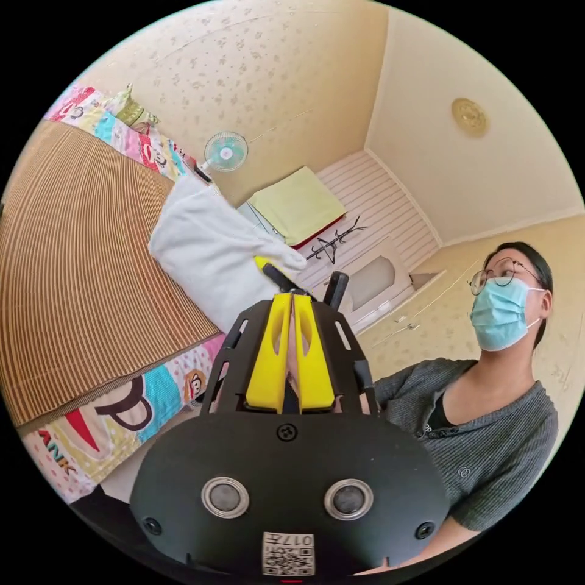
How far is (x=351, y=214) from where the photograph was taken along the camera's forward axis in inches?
112.70

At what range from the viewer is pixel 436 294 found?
149.6cm

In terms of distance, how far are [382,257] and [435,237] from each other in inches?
53.61

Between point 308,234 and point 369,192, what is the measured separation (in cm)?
159.6

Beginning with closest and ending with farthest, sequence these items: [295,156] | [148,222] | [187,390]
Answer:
[187,390] < [148,222] < [295,156]

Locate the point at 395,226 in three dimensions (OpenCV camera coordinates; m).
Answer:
(1.925, -1.349, 2.780)

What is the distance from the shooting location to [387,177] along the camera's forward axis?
2698 mm

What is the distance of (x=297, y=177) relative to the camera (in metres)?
2.558

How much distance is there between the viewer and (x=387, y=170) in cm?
266.3

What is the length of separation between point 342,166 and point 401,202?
4.599ft

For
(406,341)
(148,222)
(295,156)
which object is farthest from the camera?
(295,156)

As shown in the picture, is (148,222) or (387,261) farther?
(387,261)

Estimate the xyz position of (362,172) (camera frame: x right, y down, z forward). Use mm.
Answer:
(1363, -2518, 2763)

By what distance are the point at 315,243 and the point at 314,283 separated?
2.334ft

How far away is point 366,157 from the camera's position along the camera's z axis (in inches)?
105.99

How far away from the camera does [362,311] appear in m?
2.988

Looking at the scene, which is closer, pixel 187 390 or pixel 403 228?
pixel 187 390

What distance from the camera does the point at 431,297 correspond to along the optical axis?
1.528 meters

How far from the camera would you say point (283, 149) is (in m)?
1.974

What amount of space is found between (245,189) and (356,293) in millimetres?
2575

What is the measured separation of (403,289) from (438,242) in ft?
4.314

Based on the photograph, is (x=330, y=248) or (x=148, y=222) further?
(x=330, y=248)

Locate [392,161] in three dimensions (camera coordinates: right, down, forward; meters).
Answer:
(1.908, -2.644, 2.378)
